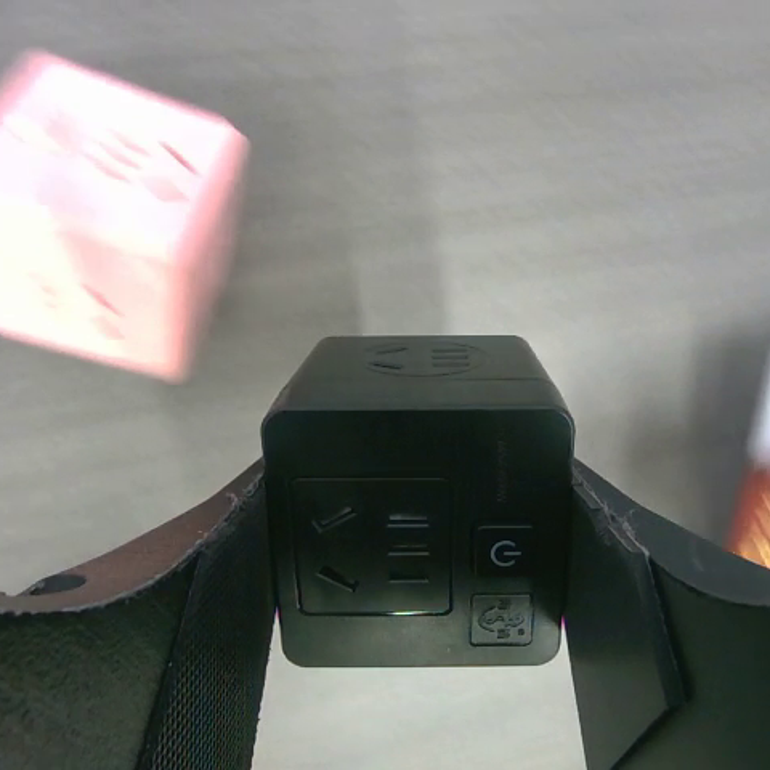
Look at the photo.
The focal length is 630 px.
Operator: Quick check: width of the black plug in centimeters?
Robot: 5.8 centimetres.
Operator: Need the farther of the black plug and the pink cube from the camera.
Robot: The pink cube.
